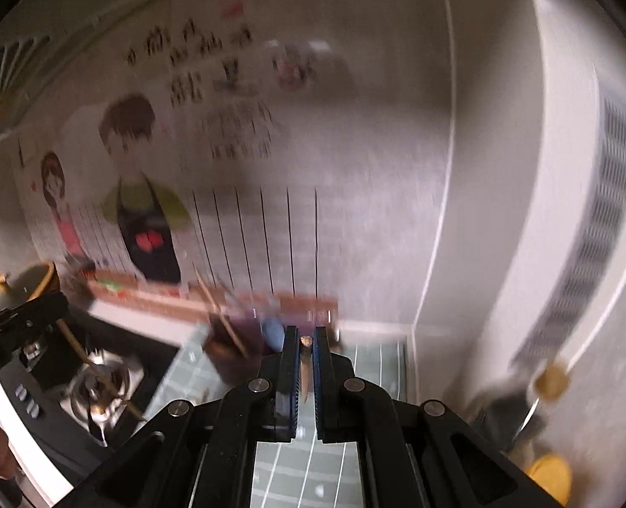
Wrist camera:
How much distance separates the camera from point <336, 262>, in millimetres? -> 419mm
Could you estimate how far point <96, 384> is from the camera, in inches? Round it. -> 13in
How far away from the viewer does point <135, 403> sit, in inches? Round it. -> 14in
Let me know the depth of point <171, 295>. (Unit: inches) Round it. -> 21in
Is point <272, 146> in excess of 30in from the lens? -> no
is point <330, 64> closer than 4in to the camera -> no
